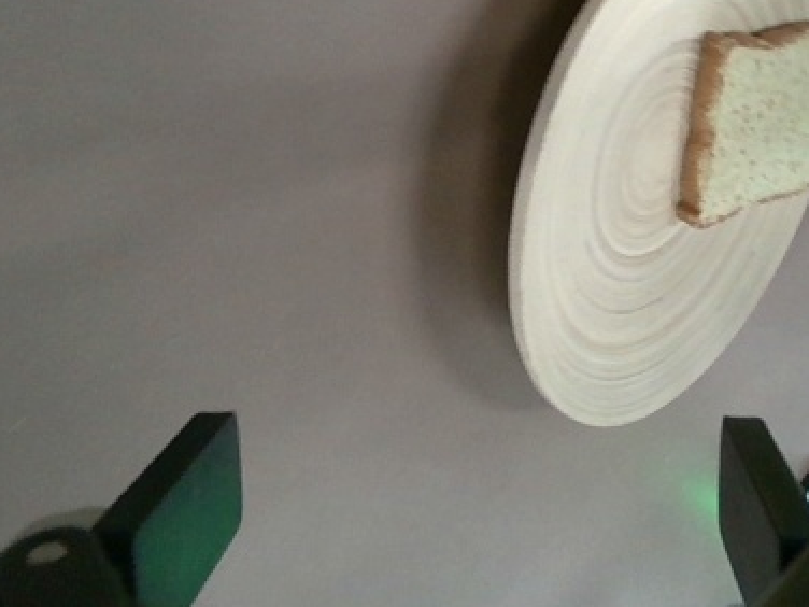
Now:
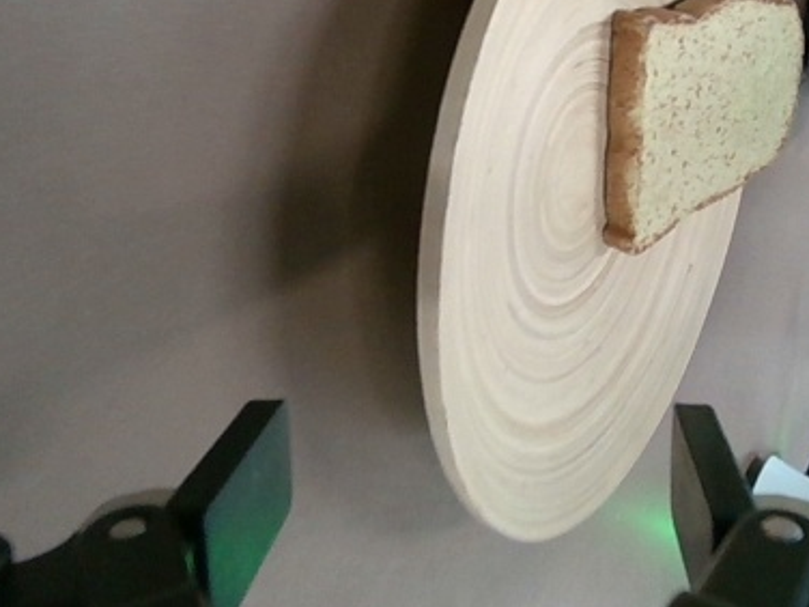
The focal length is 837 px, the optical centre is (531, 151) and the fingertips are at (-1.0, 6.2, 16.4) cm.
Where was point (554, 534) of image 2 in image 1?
[599, 424]
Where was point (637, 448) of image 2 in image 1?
[681, 385]
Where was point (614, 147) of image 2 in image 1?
[692, 140]
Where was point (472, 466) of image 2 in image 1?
[539, 352]
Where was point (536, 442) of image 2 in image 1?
[595, 354]
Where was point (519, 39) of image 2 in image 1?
[617, 44]
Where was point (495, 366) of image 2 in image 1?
[569, 287]
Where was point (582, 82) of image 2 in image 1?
[670, 84]
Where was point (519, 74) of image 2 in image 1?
[615, 70]
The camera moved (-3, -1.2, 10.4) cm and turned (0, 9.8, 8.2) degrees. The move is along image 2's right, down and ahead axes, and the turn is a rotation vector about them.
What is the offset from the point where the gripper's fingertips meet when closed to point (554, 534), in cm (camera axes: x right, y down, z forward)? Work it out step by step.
In image 1: (599, 424)
Lens distortion: small
Corrected for the turn = (599, 424) rotated by (0, -9.8, -8.2) degrees = (494, 421)
Parallax in y = 421 - 534 = -113 px
Pixels from centre = 421 - 151 = 270 px
Depth = (focal length · move down - pixels from centre · move ahead) / parallax = (837 · (-1.2) - 270 · 10.4) / (-113) = (-1004.4 - 2808) / (-113) = -3812.4 / (-113) = 33.7 cm
Right of the camera = (x - centre x) · depth / focal length = (554 - 531) · 33.7 / 837 = 0.9 cm
Down from the camera = (y - centre y) · depth / focal length = (534 - 151) · 33.7 / 837 = 15.4 cm
From the fingertips = (right, down, depth) - fingertips = (0.9, 15.4, 33.7) - (-1.0, 6.2, 16.4) = (1.9, 9.2, 17.3) cm
Would the fingertips close on that exact spot? no
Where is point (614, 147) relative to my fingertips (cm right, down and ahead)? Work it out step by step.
In image 1: (692, 140)
Lens distortion: small
Corrected for the turn = (692, 140) rotated by (0, -9.8, -8.2) degrees = (544, 128)
Parallax in x = 544 - 614 = -70 px
Pixels from centre = 544 - 531 = 13 px
Depth = (focal length · move right - pixels from centre · move ahead) / parallax = (837 · (-3) - 13 · 10.4) / (-70) = (-2511 - 135.2) / (-70) = -2646.2 / (-70) = 37.8 cm
Right of the camera = (x - centre x) · depth / focal length = (614 - 531) · 37.8 / 837 = 3.7 cm
Down from the camera = (y - centre y) · depth / focal length = (147 - 151) · 37.8 / 837 = -0.2 cm
From the fingertips = (right, down, depth) - fingertips = (3.7, -0.2, 37.8) - (-1.0, 6.2, 16.4) = (4.7, -6.4, 21.4) cm
Would the fingertips close on that exact spot? no
